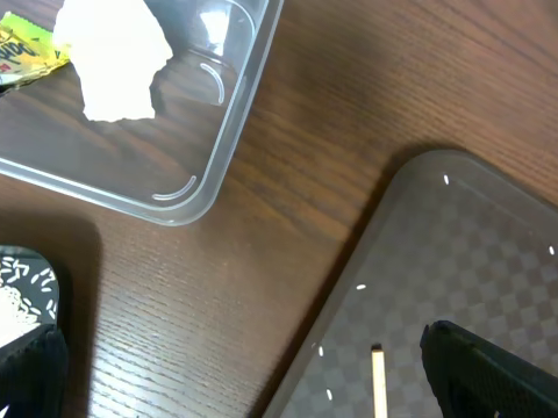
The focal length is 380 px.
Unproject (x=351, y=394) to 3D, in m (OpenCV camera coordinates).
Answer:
(0.048, 0.125, 0.258)

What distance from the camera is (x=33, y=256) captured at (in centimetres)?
22.6

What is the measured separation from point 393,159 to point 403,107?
41 mm

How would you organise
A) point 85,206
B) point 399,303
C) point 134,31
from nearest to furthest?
1. point 134,31
2. point 85,206
3. point 399,303

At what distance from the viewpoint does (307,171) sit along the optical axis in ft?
0.88

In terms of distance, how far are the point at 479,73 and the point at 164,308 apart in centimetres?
29.1

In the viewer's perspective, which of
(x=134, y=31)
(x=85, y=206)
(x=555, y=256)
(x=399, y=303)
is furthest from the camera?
(x=555, y=256)

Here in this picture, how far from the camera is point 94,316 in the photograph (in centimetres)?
23.4

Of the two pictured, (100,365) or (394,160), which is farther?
(394,160)

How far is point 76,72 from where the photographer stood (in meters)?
0.24

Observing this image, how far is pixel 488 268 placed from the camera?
284mm

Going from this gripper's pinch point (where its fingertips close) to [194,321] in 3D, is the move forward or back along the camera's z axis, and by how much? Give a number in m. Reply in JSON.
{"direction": "forward", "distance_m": 0.151}

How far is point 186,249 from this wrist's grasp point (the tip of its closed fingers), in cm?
16.3

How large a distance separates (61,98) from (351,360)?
0.27m

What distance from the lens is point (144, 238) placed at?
24.4 centimetres

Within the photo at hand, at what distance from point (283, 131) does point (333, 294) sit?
0.12 metres

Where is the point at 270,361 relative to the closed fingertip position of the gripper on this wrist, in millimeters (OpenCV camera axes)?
(3, 68, 157)

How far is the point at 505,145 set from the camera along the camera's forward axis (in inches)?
11.84

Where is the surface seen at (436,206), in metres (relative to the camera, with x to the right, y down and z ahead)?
(0.112, -0.002, 0.281)

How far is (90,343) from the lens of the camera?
0.23 metres

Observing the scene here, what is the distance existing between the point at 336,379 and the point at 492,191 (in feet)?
0.58

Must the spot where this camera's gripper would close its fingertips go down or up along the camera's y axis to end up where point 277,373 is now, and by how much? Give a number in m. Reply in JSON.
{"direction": "down", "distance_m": 0.076}

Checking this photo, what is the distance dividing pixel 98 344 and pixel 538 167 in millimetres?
343

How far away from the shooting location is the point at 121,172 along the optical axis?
0.803 feet

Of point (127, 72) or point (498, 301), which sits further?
point (498, 301)

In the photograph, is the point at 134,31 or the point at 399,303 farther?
the point at 399,303

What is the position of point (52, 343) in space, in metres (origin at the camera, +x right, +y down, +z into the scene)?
(-0.053, 0.031, 0.083)
